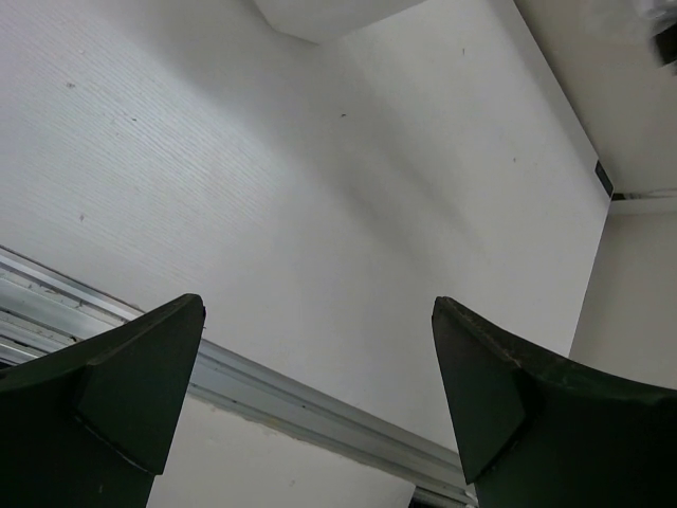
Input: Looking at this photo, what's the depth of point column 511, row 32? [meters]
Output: Depth: 0.683 meters.
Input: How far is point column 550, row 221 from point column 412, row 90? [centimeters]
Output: Looks like 42.0 centimeters.
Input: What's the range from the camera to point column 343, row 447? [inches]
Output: Around 20.1 inches.
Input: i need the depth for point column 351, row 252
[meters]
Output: It's roughly 0.505 meters from the lens.
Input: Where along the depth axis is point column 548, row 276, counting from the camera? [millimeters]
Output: Close to 794 millimeters.
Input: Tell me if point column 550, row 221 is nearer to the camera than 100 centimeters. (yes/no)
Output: Yes.
